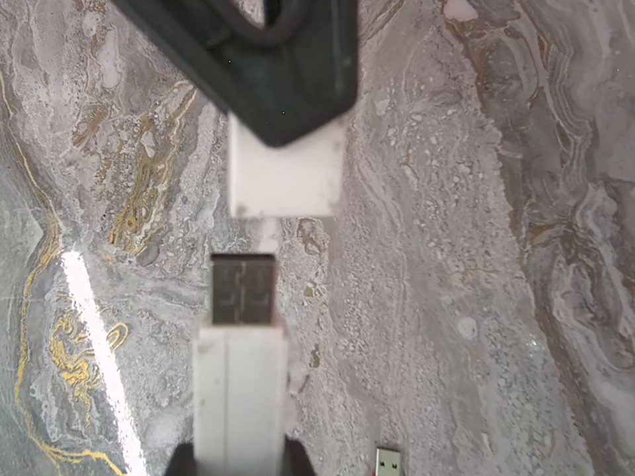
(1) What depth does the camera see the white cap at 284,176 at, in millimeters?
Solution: Around 68 millimeters.
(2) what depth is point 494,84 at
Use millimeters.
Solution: Around 279 millimeters.
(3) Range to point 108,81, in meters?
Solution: Around 0.26 meters.
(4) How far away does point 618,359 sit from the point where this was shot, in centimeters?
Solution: Around 26 centimeters.
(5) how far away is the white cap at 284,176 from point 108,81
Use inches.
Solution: Around 10 inches.
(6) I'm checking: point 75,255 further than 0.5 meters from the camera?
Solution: No.
